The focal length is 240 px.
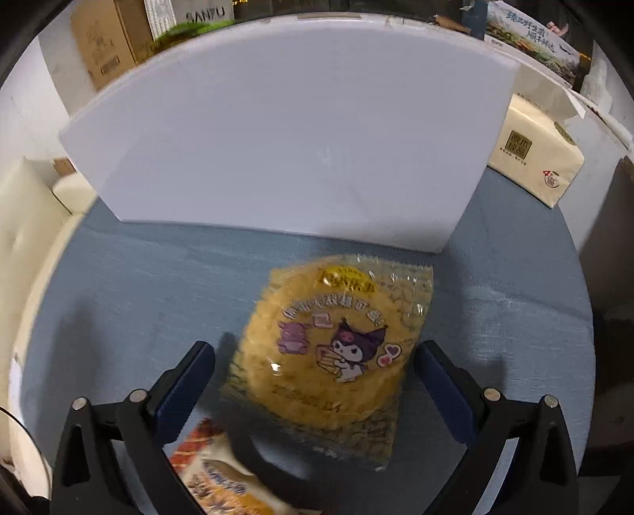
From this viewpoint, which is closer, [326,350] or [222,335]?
[326,350]

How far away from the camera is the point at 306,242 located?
0.146m

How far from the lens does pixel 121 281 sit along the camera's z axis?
146 millimetres

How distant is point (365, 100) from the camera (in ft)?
0.217

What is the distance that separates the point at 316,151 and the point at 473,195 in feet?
0.477

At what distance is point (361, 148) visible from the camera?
3.37 inches

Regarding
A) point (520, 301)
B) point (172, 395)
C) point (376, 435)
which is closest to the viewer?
point (172, 395)

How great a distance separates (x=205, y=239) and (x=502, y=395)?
0.182 metres

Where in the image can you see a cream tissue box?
(535,159)

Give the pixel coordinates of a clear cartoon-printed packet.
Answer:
[333,349]

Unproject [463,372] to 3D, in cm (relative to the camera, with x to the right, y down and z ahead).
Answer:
(5.8, 3.8, 7.5)

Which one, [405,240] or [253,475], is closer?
[253,475]

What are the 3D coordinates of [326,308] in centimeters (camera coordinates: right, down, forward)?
(0.6, 1.5, 10.4)

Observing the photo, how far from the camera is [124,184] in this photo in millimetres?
129

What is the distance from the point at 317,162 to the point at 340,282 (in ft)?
0.177

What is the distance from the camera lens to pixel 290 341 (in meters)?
0.099

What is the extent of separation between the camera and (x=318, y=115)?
0.075 m

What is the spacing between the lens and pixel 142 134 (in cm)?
8.8

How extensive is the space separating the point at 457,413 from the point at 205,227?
0.586ft
